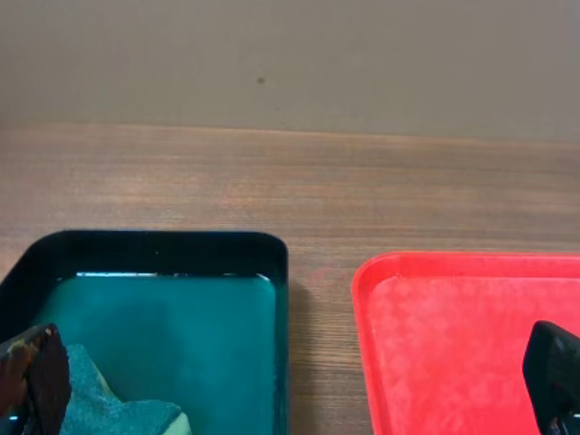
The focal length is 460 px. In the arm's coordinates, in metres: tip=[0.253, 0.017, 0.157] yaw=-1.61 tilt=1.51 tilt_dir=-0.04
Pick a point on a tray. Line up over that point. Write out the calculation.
Tray: pixel (170, 312)
Going straight down, the gripper lands: below the image
Offset right in the image ≈ -0.085 m
Offset up in the image ≈ 0.171 m
Image right, in the arm's axes = (cos(yaw), sin(yaw)) = (cos(-1.61), sin(-1.61)) = (-0.039, -0.999)
Image up, in the arm's axes = (-sin(yaw), cos(yaw)) = (0.999, -0.039)
Move = offset right × image right + offset up × image up = -0.085 × (-0.039, -0.999) + 0.171 × (0.999, -0.039) = (0.174, 0.078) m
New position = tip + move = (0.253, 0.017) + (0.174, 0.078) = (0.427, 0.095) m
Distance to move = √(0.174² + 0.078²) = 0.191 m
Lined up already (within 0.02 m)? 0.191 ≥ 0.02, so no
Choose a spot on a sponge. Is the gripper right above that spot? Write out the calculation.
Sponge: pixel (120, 404)
Going straight down, the gripper lands: below the image
Offset right in the image ≈ -0.086 m
Offset up in the image ≈ 0.082 m
Image right, in the arm's axes = (cos(yaw), sin(yaw)) = (cos(-1.61), sin(-1.61)) = (-0.039, -0.999)
Image up, in the arm's axes = (-sin(yaw), cos(yaw)) = (0.999, -0.039)
Move = offset right × image right + offset up × image up = -0.086 × (-0.039, -0.999) + 0.082 × (0.999, -0.039) = (0.085, 0.083) m
New position = tip + move = (0.253, 0.017) + (0.085, 0.083) = (0.338, 0.100) m
Distance to move = √(0.085² + 0.083²) = 0.119 m
Lined up (within 0.02 m)? 0.119 ≥ 0.02, so no
